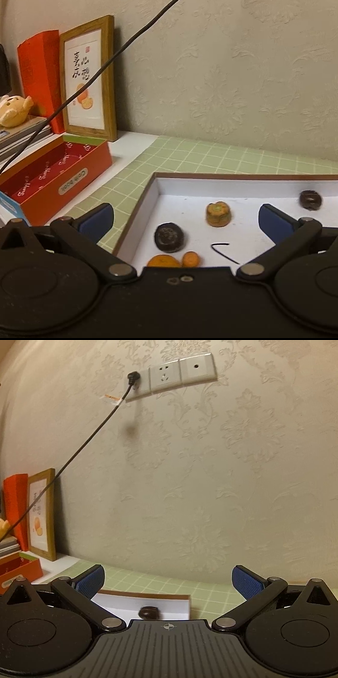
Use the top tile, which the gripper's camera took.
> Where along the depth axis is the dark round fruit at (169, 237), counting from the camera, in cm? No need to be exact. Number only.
26
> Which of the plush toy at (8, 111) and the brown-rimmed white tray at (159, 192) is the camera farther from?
plush toy
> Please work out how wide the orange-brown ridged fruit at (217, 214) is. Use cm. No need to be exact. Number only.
4
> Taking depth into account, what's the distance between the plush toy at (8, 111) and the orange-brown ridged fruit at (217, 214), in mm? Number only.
756
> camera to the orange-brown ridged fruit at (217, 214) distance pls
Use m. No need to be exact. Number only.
0.29
